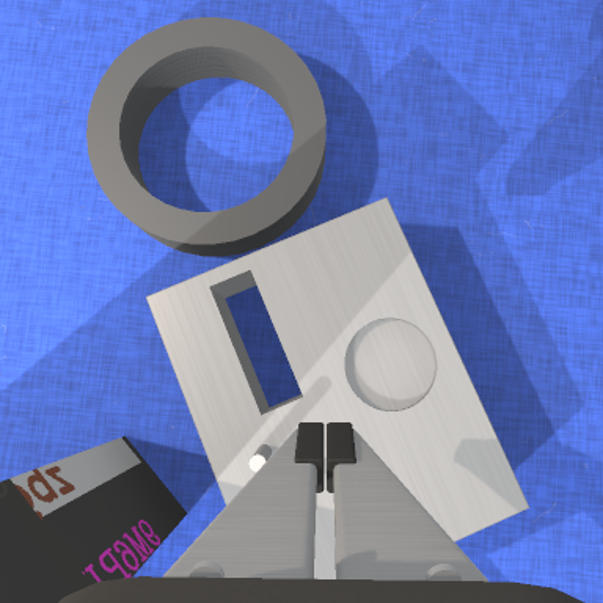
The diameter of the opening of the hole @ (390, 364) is 3.6 centimeters.
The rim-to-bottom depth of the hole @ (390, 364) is 0.4 centimeters.
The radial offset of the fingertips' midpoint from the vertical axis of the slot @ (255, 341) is 3.9 centimeters.
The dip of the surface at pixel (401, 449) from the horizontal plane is 0°.
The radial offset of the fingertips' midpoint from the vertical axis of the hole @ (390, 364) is 3.3 centimeters.
